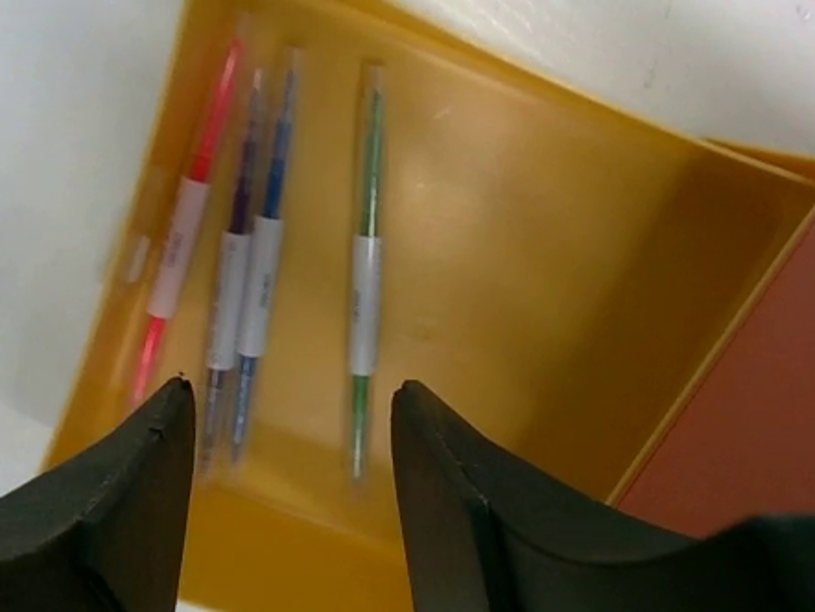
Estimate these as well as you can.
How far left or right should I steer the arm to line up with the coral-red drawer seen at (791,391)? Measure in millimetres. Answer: 105 mm to the right.
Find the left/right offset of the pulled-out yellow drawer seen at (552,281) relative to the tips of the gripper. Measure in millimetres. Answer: 87 mm to the right.
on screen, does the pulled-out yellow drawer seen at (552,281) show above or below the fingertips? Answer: Above.
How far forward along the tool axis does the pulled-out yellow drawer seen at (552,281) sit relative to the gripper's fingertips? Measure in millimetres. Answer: 81 mm.
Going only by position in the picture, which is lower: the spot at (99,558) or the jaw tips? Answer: The spot at (99,558).
